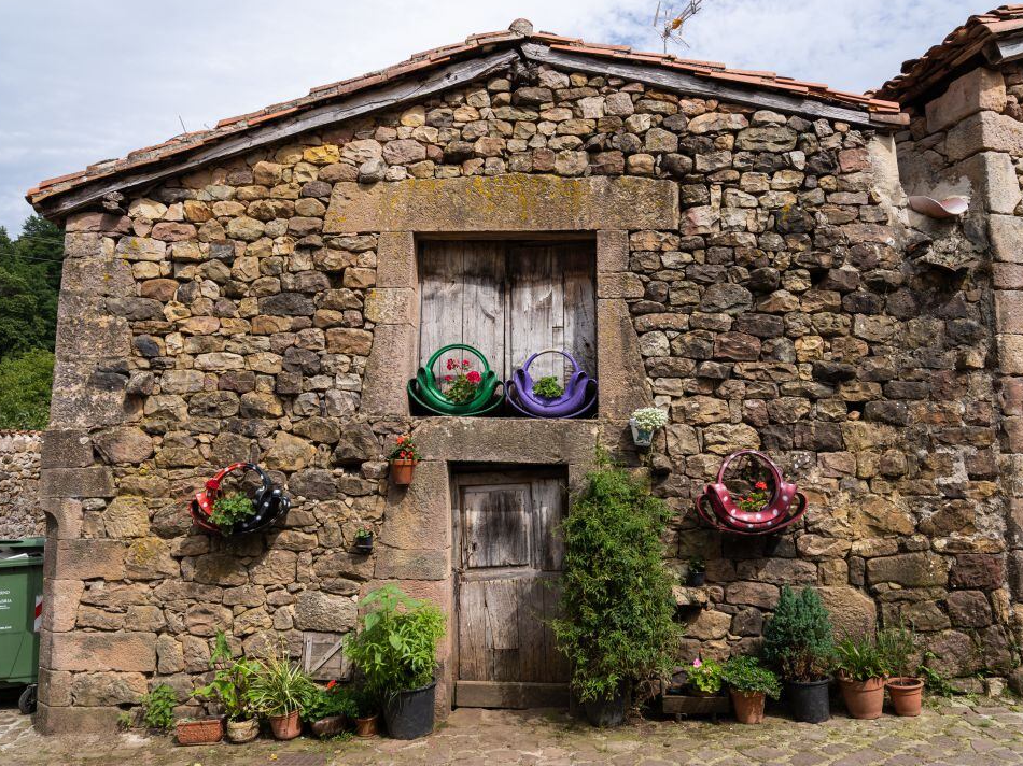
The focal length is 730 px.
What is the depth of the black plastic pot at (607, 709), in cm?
500.8
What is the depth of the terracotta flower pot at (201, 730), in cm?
498.4
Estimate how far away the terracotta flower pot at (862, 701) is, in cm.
494.9
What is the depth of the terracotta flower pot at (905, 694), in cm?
493.8
